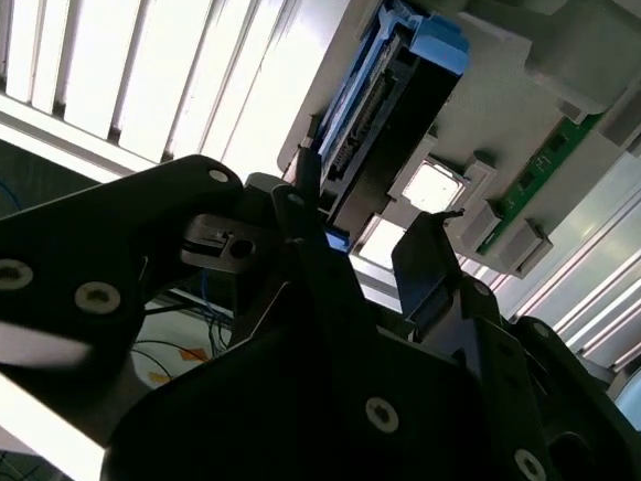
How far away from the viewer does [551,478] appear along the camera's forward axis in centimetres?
6.6

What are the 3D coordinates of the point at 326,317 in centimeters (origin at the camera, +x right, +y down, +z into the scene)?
(0.1, 1.3, 7.7)

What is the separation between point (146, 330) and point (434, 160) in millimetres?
1328

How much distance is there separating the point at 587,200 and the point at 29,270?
0.344m

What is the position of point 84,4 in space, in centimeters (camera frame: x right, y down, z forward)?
(-14.5, -14.5, 26.7)

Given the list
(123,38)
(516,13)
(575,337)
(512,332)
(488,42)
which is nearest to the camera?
(512,332)

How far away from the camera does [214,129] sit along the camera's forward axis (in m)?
0.306

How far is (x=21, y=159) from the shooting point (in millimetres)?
1264

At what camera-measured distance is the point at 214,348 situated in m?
1.408

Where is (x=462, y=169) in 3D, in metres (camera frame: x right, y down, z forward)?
(0.099, -0.049, 0.299)

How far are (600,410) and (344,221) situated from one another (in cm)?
9.5

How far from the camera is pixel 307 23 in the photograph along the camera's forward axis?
0.263m

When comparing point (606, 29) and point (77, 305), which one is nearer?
point (77, 305)

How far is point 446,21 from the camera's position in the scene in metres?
0.123

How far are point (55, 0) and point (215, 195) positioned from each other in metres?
0.256

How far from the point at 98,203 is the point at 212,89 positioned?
230mm

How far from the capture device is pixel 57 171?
50.13 inches

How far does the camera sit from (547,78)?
0.137 meters

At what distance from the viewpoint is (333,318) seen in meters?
0.077

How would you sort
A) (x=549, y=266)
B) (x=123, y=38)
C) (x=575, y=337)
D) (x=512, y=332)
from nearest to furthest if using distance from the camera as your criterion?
1. (x=512, y=332)
2. (x=123, y=38)
3. (x=549, y=266)
4. (x=575, y=337)

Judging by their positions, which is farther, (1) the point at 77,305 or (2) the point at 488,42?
(2) the point at 488,42

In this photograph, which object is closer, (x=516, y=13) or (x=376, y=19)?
(x=516, y=13)

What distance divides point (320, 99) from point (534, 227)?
7.05 inches
